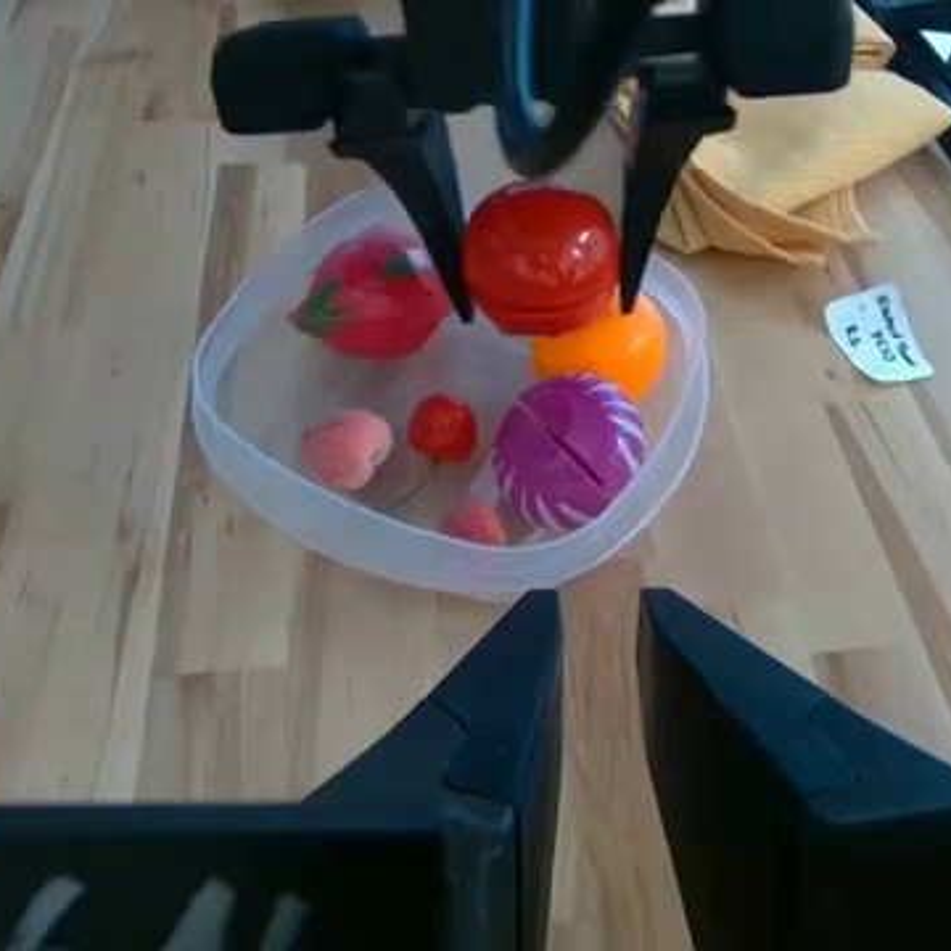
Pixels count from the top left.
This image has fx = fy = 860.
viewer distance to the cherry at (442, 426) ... 12.6 in.
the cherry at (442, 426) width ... 1.0 in.
